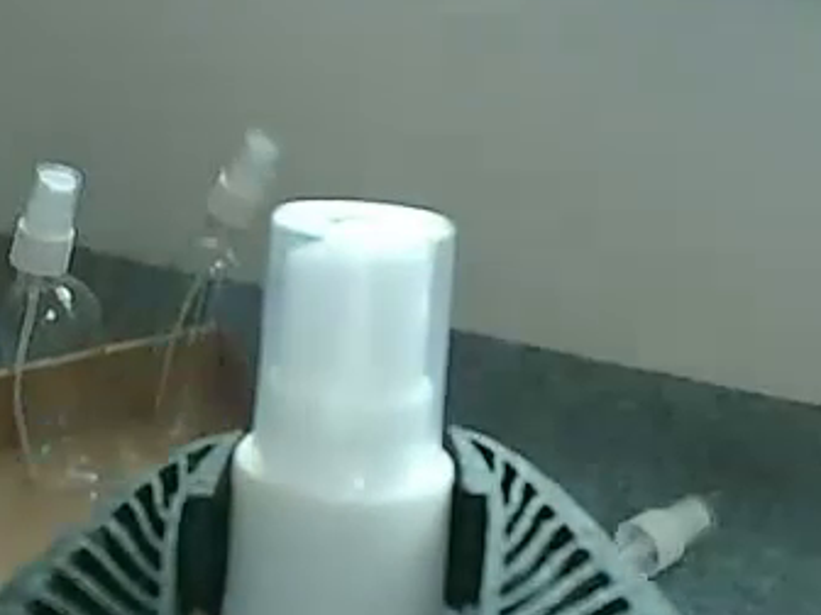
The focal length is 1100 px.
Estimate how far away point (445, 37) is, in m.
0.54
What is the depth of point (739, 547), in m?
0.45
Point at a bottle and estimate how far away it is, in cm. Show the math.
Position in the image: (52, 316)
Endpoints: (1, 324), (98, 326)
Span in the image = √((98 − 1)² + (326 − 324)²) = 97 px
Physical span ≈ 3.9 cm
Depth = focal length × physical span ÷ span in the image = 1100 × 3.9 ÷ 97 = 44.2 cm
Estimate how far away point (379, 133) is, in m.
0.57
